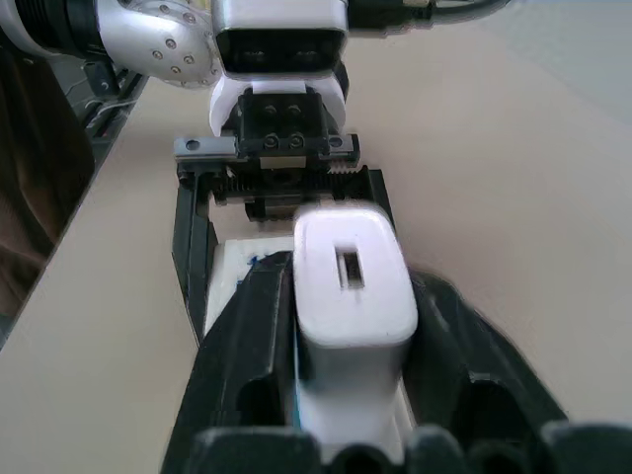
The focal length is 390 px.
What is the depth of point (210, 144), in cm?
15.8
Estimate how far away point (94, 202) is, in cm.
22.6
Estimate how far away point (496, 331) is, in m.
0.069
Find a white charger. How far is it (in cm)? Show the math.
Position in the image: (356, 308)
Edges: (301, 333), (415, 330)
Span in pixels = sqrt((415 - 301)**2 + (333 - 330)**2) = 114 px
Actual span ~ 2.1 cm
Distance from the camera = focal length * actual span / span in pixels = 390 * 2.1 / 114 = 7.2 cm
